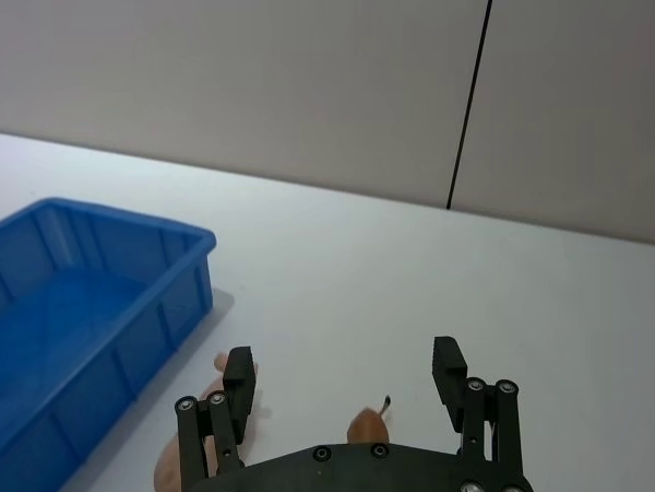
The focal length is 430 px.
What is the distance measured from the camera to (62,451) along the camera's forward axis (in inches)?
9.53

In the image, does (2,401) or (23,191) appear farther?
(23,191)

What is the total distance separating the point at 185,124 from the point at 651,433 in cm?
59.4

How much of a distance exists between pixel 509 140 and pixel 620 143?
0.107 m

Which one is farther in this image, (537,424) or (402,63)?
(402,63)

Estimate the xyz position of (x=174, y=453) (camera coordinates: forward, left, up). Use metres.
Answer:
(0.220, 0.079, -0.106)

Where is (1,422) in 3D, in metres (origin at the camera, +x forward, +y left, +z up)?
(0.282, 0.214, -0.116)

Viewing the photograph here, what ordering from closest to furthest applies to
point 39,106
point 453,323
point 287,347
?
point 287,347, point 453,323, point 39,106

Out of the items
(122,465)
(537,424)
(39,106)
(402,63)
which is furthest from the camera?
(39,106)

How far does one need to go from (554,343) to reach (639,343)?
0.071 metres

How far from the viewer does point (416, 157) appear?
0.515m

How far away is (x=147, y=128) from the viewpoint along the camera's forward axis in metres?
0.617

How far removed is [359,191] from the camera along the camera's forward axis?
56.5 cm

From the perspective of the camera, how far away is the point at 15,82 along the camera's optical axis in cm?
64.0

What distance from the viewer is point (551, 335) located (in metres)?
0.357

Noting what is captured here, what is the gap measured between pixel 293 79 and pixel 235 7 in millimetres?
100

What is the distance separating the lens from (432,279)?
418 millimetres

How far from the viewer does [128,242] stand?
377mm

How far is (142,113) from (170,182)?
0.117 metres

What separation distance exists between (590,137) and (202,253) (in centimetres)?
40.3

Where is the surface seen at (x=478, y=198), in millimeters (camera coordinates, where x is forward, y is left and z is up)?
(518, -183, 58)

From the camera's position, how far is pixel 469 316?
14.78 inches
